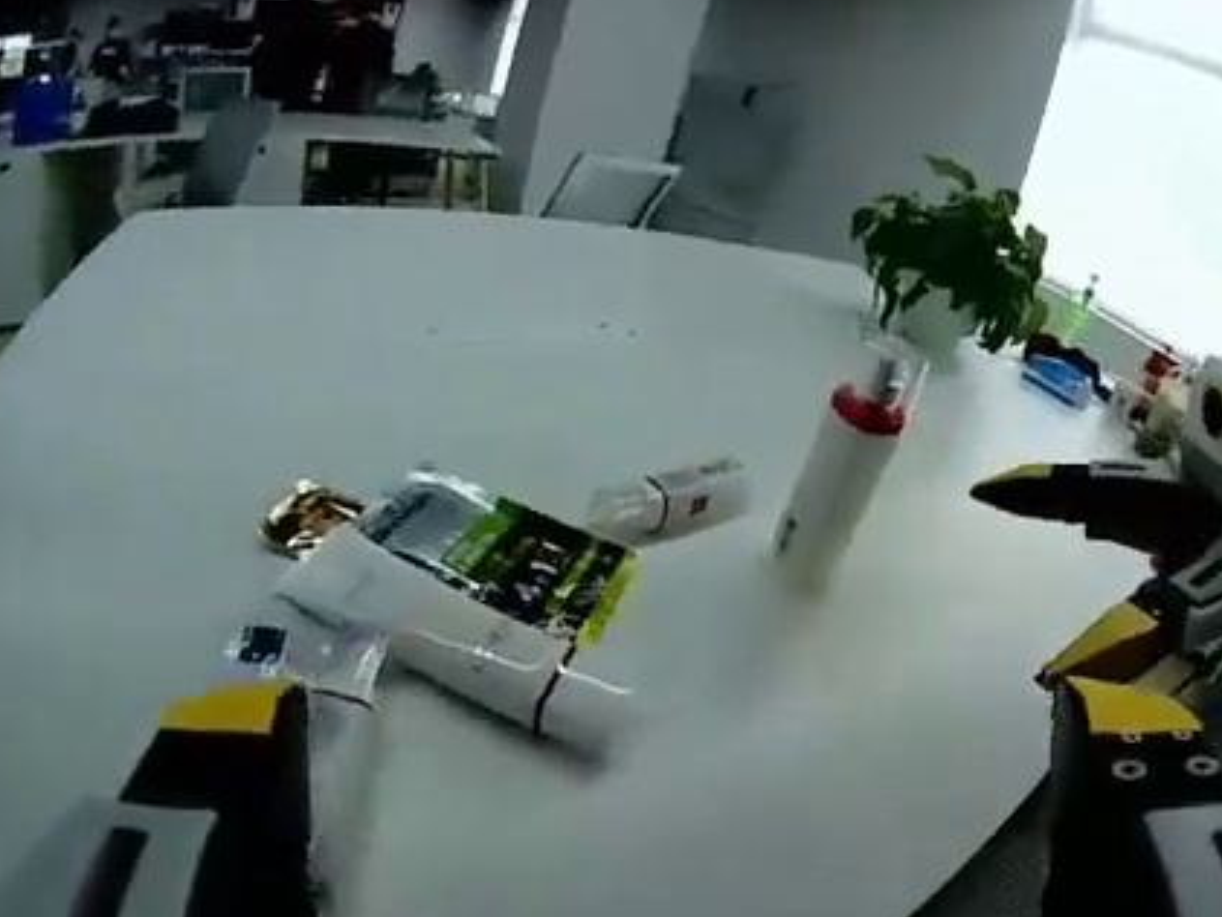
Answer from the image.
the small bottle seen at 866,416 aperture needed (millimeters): 43
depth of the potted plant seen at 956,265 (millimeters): 918
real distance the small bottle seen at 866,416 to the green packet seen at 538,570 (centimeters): 20.4
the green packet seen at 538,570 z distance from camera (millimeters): 335
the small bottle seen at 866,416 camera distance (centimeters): 33.1
